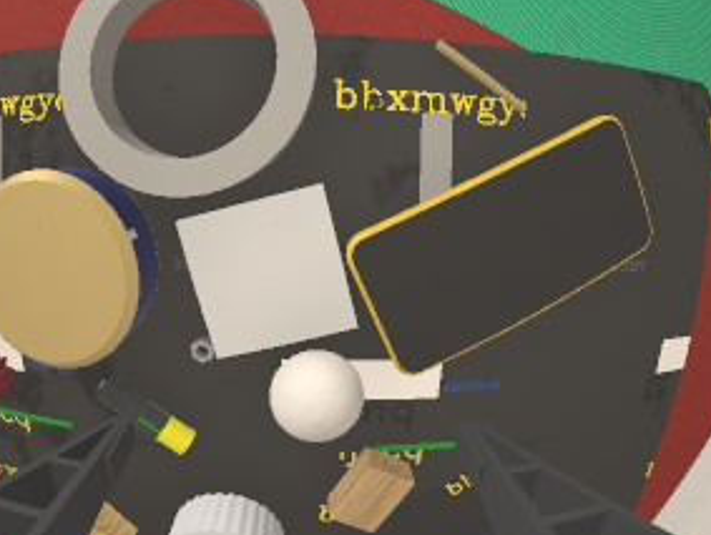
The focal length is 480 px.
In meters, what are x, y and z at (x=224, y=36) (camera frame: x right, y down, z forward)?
(-0.054, -0.097, 0.180)

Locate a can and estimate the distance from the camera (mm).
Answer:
(64, 264), 161 mm

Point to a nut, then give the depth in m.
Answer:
[197,352], 0.208 m

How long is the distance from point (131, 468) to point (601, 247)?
26.3 cm

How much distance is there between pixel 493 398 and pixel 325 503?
4.08 inches

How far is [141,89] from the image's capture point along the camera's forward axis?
0.595 ft

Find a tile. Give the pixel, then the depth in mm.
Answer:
(267, 272), 201 mm

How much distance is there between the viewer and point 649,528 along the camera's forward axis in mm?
59

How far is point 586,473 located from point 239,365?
214 mm

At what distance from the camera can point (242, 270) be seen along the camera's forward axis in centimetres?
20.0

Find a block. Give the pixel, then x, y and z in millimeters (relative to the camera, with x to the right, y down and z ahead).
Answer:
(370, 491), at (9, 108, 215)

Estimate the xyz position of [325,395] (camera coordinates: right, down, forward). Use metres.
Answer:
(-0.011, 0.050, 0.181)

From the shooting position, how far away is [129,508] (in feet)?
0.75

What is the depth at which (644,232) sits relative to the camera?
21.2 centimetres

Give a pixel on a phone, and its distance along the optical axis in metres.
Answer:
(501, 244), 0.204 metres

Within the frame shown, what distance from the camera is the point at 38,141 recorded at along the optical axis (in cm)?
18.1

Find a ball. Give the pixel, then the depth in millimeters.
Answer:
(317, 395), 180 millimeters

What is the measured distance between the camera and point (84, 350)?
170 mm

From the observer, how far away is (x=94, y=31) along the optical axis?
0.15m
